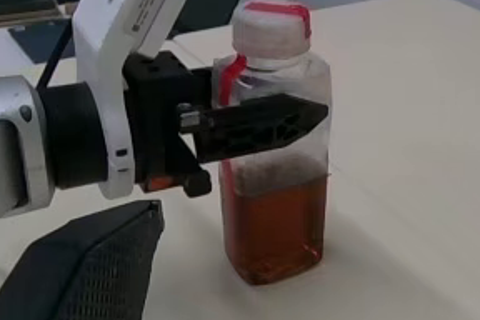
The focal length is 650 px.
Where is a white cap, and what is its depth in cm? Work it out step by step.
Pixel: (270, 29)
Opposite edges: (234, 30), (309, 30)
Apparent size = 309 − 234 = 75 px
True size ≈ 3.5 cm
Distance = focal length × true size / apparent size = 650 × 3.5 / 75 = 30.3 cm
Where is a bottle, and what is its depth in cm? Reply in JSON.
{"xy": [275, 190], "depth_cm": 34.6}
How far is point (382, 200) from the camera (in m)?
0.445
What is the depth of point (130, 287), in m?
0.086
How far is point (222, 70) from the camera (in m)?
0.302
